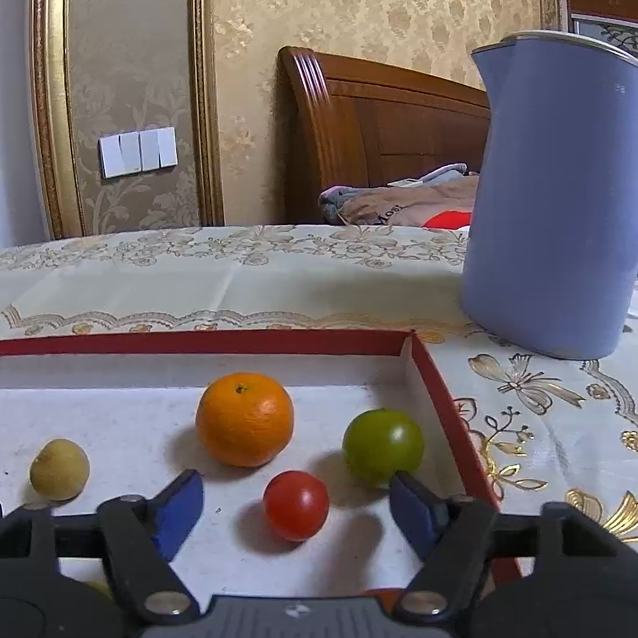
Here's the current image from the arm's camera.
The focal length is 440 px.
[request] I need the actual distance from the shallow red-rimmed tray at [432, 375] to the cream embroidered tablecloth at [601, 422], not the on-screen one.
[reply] 11.9 centimeters
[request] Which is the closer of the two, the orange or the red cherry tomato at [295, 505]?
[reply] the red cherry tomato
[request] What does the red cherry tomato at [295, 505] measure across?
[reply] 2.5 centimeters
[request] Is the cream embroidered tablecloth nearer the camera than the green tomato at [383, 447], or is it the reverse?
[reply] the green tomato
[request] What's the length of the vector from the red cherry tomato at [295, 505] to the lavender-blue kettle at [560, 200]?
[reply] 25.2 centimeters
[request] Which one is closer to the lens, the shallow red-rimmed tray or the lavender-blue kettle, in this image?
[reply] the shallow red-rimmed tray
